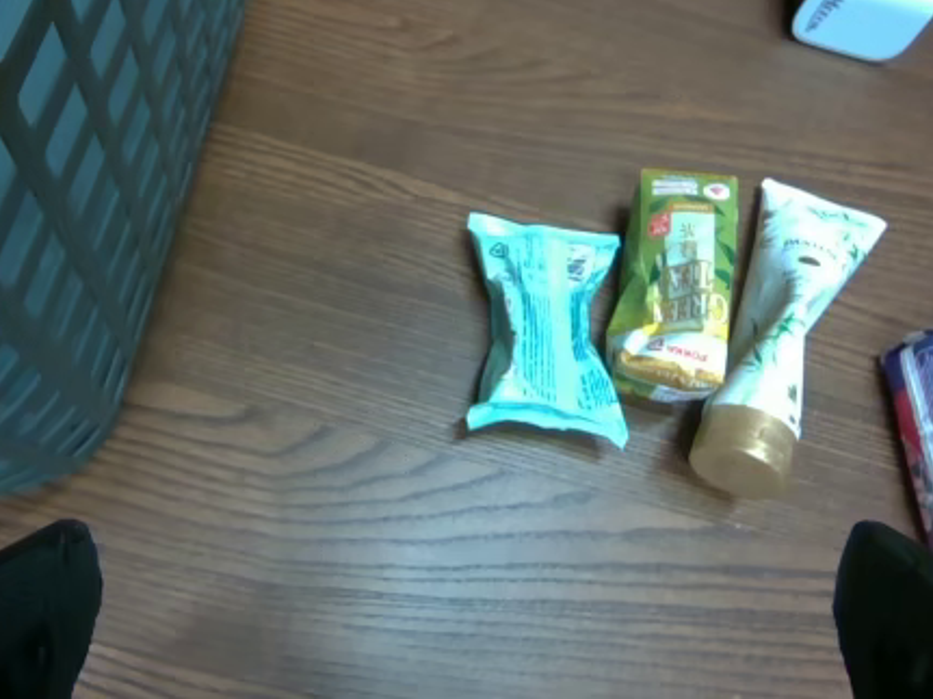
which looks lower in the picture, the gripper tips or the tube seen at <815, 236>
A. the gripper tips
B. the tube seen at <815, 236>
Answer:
A
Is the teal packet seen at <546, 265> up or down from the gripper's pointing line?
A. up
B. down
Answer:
B
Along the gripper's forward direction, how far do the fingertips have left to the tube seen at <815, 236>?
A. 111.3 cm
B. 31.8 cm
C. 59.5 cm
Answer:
B
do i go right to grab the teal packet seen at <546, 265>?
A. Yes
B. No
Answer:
A
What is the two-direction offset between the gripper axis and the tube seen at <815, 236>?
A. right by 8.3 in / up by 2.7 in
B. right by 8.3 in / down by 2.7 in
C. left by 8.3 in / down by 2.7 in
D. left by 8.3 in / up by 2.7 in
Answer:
B
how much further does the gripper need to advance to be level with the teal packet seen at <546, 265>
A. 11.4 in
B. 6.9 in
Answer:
A
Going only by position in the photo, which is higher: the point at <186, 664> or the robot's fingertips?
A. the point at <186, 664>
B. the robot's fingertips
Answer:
B
